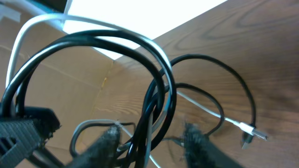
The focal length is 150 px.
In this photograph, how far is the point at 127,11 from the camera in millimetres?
584

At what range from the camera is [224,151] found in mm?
261

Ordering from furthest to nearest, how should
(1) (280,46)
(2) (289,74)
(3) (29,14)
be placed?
(3) (29,14)
(1) (280,46)
(2) (289,74)

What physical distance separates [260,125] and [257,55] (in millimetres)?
135

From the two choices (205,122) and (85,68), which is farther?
(85,68)

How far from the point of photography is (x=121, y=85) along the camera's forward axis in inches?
29.50

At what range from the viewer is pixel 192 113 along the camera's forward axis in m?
0.349

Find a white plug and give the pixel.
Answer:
[250, 131]

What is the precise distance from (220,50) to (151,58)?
0.307 meters

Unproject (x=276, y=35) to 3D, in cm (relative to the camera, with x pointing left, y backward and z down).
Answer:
(-23.9, -27.8, -8.8)

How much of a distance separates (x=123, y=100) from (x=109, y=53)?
0.436m

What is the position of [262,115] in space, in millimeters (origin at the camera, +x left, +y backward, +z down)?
(-184, -242, 51)

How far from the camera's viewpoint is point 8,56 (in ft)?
2.411

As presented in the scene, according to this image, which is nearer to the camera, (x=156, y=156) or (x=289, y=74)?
(x=289, y=74)

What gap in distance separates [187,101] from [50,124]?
32.0 centimetres

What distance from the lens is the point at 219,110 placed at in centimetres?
30.2

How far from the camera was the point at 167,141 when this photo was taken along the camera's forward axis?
371 mm

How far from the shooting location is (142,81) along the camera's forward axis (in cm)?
59.5
